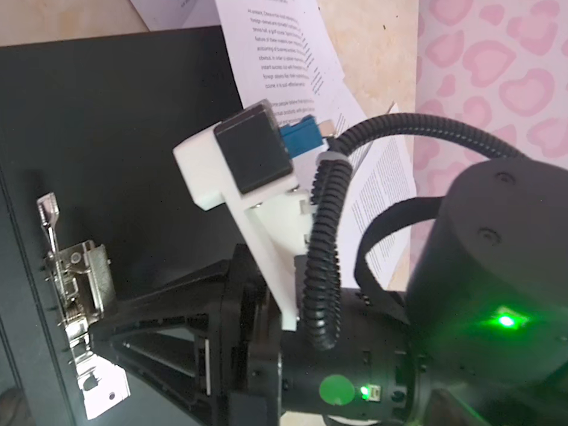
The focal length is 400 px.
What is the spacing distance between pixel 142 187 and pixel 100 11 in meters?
0.128

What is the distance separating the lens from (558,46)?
2.243 feet

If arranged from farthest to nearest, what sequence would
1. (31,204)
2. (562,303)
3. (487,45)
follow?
1. (487,45)
2. (31,204)
3. (562,303)

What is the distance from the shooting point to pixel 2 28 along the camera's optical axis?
0.215 meters

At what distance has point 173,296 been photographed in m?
0.203

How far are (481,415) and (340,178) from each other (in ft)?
0.351

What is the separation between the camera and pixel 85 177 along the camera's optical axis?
219mm

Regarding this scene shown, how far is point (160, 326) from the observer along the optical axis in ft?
0.650

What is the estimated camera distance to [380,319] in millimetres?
200

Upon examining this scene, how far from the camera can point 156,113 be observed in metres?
0.252

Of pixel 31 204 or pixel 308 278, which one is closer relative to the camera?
pixel 308 278

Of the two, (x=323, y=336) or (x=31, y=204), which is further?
(x=31, y=204)

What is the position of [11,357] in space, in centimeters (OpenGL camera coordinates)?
(-14.9, -7.3, -20.6)

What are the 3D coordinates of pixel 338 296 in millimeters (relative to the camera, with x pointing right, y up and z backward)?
(22, -34, -189)

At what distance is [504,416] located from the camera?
18.2cm

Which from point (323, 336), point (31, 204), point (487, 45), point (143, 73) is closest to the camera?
point (323, 336)

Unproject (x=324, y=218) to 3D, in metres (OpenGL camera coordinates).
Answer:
(0.015, -0.001, -0.171)

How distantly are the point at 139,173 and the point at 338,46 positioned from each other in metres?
0.373

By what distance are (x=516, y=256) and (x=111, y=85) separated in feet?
0.700

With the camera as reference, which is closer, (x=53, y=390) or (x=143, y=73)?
(x=53, y=390)

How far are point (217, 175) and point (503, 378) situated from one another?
0.414ft

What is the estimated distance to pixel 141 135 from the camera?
24.4 cm

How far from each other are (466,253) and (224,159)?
0.307 ft
